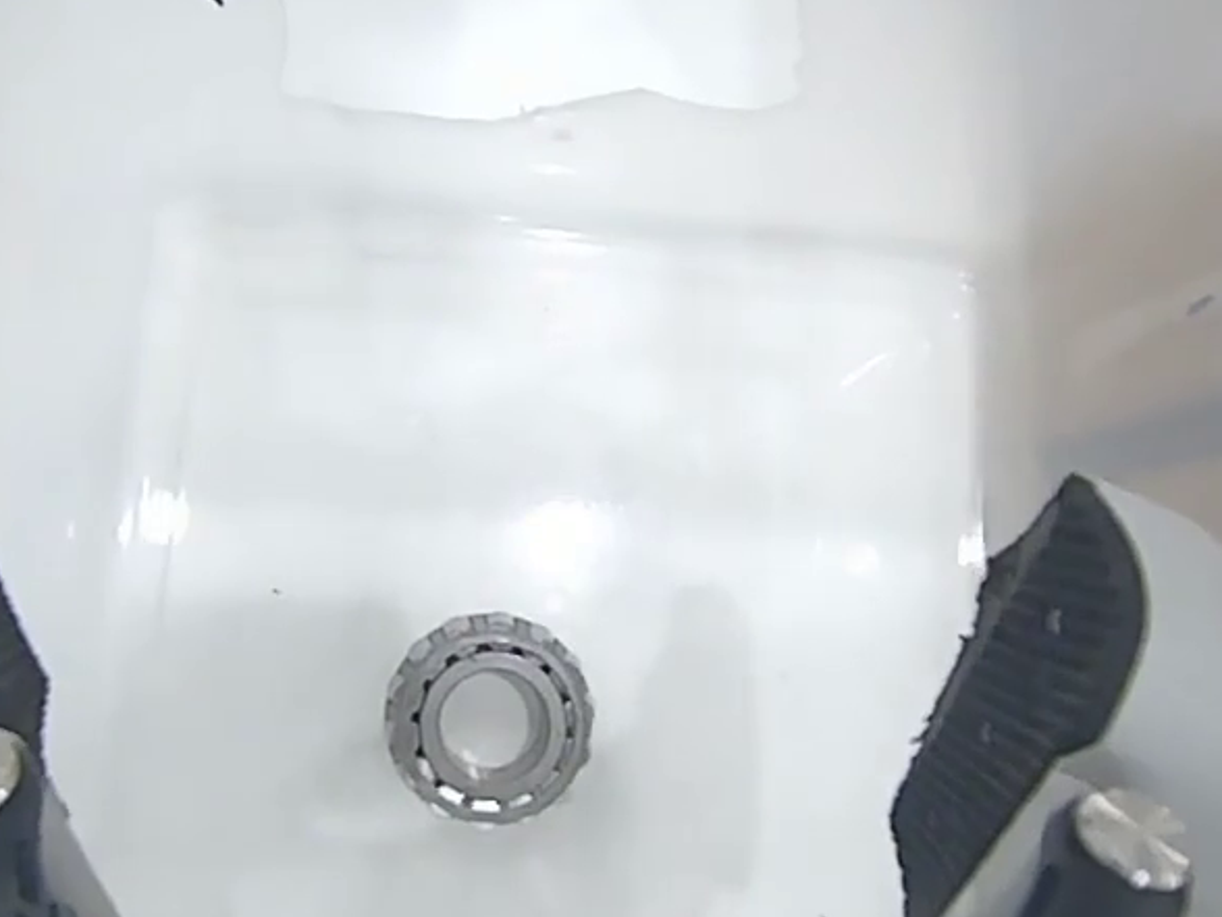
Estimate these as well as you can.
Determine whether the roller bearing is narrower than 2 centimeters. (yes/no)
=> No
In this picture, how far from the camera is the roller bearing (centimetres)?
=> 17.9 centimeters
